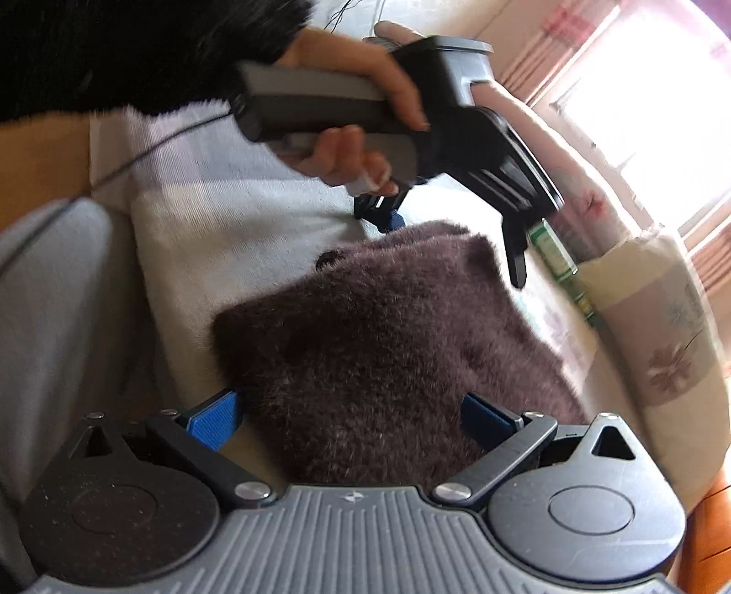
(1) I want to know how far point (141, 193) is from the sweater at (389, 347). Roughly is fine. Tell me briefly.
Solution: roughly 21 centimetres
